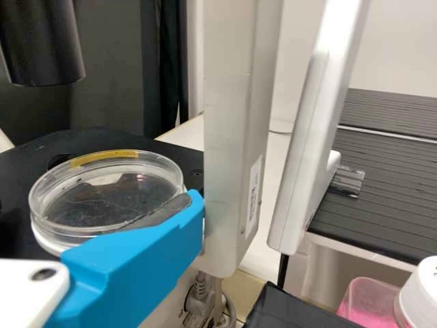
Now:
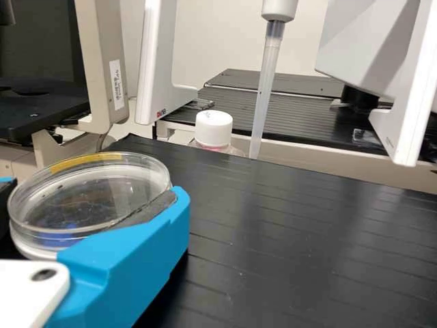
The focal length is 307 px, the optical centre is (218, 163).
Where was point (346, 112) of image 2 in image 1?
out of view
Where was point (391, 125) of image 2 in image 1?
out of view
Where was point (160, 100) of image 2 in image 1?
[312, 205]
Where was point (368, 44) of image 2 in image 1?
out of view
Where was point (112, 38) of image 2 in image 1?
[259, 125]
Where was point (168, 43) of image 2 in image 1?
[338, 111]
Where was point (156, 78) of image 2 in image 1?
[317, 177]
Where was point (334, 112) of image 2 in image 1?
out of view
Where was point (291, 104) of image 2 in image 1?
out of view
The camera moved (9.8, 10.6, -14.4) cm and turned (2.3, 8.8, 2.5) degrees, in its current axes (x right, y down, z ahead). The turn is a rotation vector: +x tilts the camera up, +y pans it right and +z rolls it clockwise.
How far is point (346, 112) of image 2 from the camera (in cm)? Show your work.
In image 1: out of view, so can't triangulate
Estimated depth ≈ 45.3 cm
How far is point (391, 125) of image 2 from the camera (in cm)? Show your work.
In image 1: out of view, so can't triangulate
Estimated depth ≈ 30.4 cm
